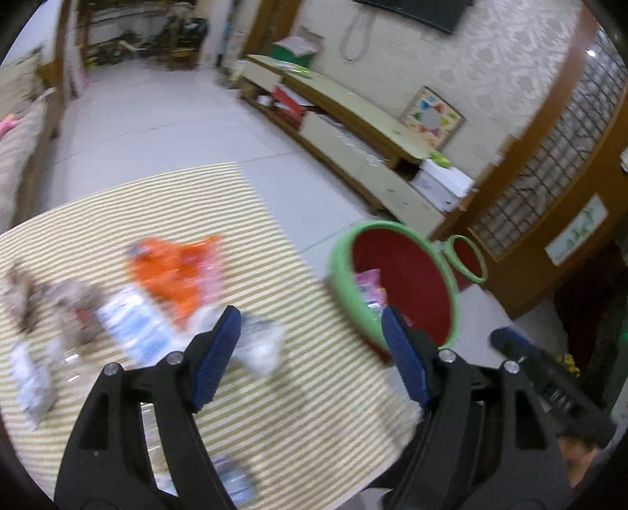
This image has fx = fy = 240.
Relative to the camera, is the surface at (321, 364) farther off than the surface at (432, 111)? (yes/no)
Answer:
No.
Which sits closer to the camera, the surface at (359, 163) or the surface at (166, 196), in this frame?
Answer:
The surface at (166, 196).
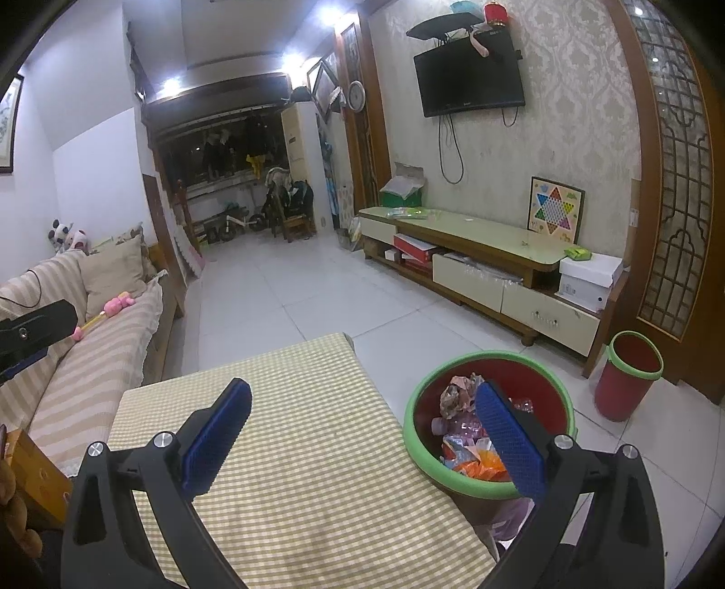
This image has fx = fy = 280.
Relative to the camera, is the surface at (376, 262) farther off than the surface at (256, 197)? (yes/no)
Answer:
No.
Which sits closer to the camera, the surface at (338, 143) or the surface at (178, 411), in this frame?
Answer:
The surface at (178, 411).
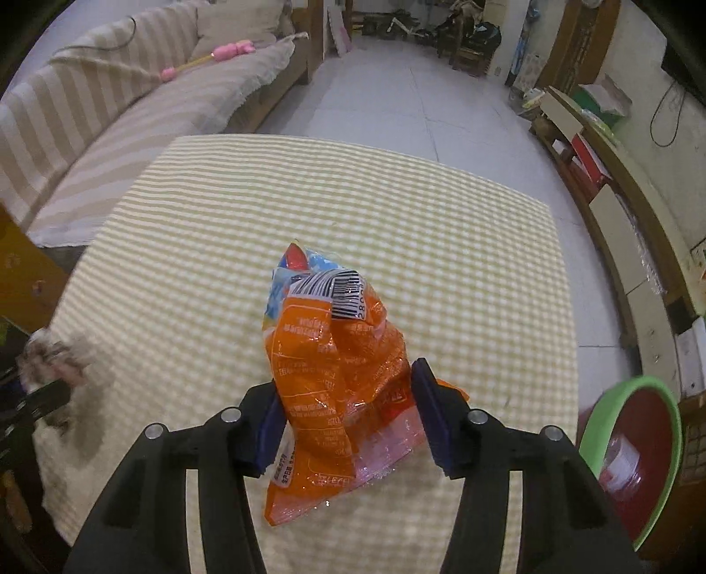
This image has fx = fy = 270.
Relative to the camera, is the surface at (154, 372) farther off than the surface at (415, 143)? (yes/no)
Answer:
No.
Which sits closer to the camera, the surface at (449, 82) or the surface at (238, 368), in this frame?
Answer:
The surface at (238, 368).
